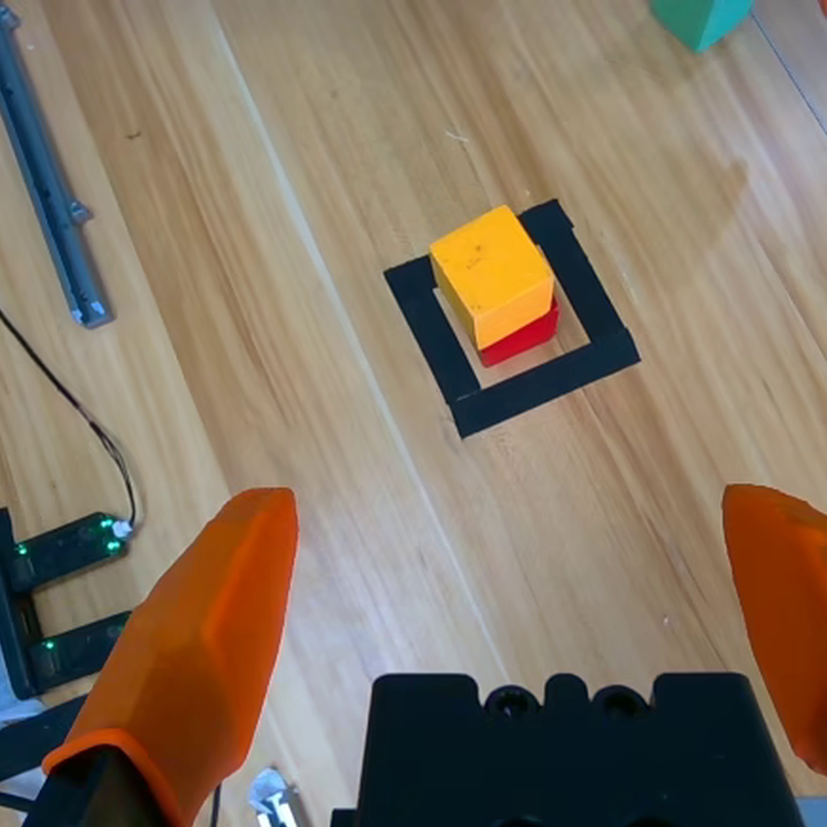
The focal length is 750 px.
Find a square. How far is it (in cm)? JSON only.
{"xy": [478, 408], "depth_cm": 38.5}
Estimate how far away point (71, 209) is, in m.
0.40
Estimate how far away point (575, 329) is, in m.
0.39
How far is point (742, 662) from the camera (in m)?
0.36
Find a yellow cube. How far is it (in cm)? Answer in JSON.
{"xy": [492, 274], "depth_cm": 31.4}
